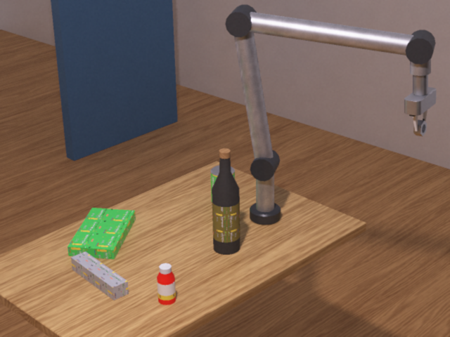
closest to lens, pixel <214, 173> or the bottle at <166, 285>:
bottle at <166, 285>
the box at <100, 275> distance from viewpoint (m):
2.41
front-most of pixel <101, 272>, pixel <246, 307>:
pixel <101, 272>
